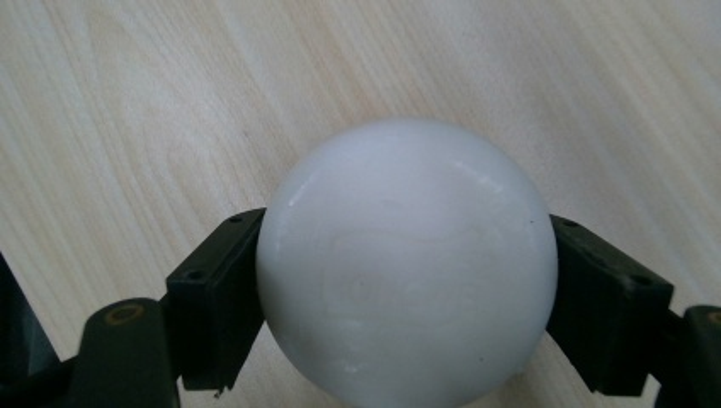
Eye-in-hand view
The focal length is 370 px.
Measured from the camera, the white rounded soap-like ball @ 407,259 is 6.5 cm away.
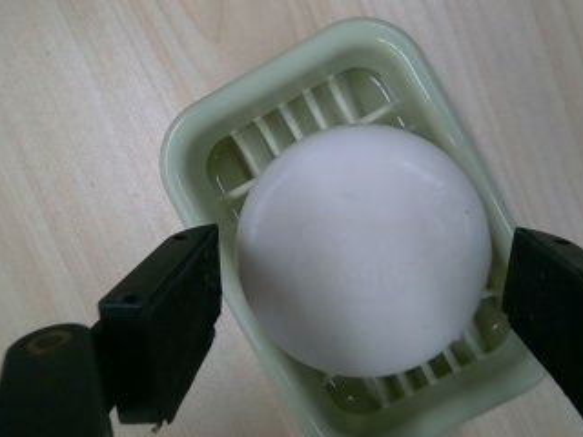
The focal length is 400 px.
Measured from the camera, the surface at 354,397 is 13.1 cm away.
